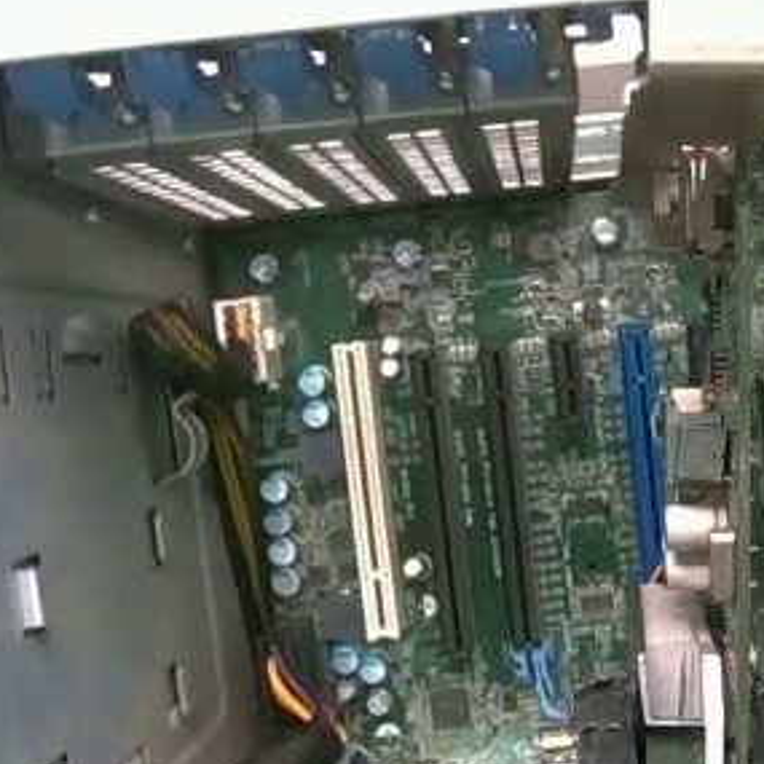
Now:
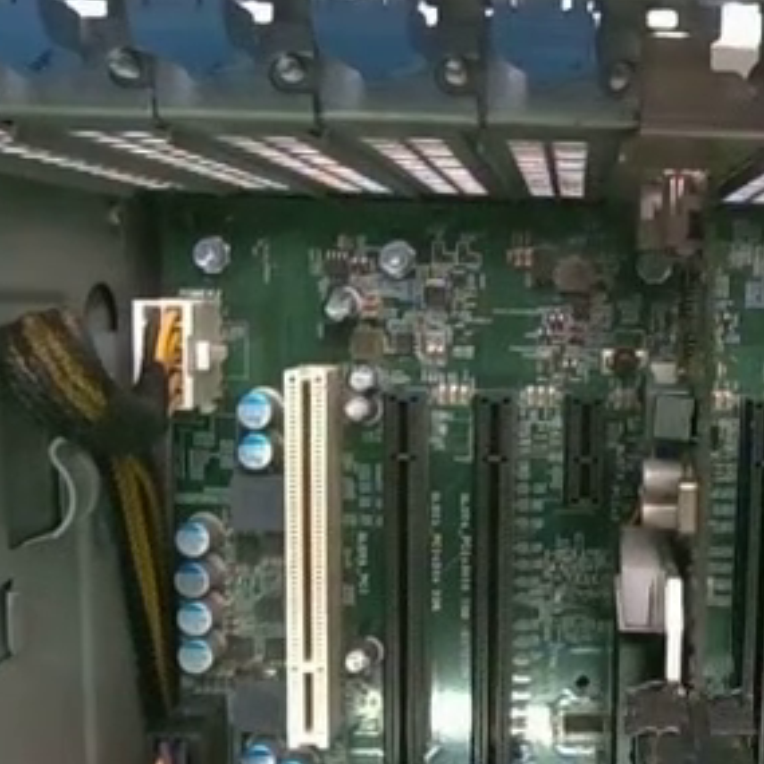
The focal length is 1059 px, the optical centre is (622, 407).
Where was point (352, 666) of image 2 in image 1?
[410, 572]
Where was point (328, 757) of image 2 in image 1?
[399, 652]
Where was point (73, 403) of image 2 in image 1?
[195, 360]
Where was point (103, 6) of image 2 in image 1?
[215, 67]
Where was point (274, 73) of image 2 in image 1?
[331, 94]
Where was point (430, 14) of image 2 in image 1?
[427, 45]
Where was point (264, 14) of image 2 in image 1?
[320, 59]
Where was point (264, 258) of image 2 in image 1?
[304, 266]
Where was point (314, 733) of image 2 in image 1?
[387, 627]
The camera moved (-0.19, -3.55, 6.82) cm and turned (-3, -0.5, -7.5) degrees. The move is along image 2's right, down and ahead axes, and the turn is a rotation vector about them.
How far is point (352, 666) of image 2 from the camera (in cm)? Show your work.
In image 1: (410, 572)
Lens distortion: small
With the camera's turn undone = (410, 572) rotated by (3, 0.5, 7.5) degrees = (405, 487)
Parallax in y = 487 - 666 = -179 px
Pixels from centre = 487 - 407 = 80 px
Depth = (focal length · move down - pixels from centre · move ahead) / parallax = (1059 · (-3.55) - 80 · 6.82) / (-179) = (-3759.45 - 545.6) / (-179) = -4305.05 / (-179) = 24.1 cm
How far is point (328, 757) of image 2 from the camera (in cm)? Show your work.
In image 1: (399, 652)
Lens distortion: small
With the camera's turn undone = (399, 652) rotated by (3, 0.5, 7.5) degrees = (385, 564)
Parallax in y = 564 - 757 = -193 px
Pixels from centre = 564 - 407 = 157 px
Depth = (focal length · move down - pixels from centre · move ahead) / parallax = (1059 · (-3.55) - 157 · 6.82) / (-193) = (-3759.45 - 1070.74) / (-193) = -4830.19 / (-193) = 25.0 cm
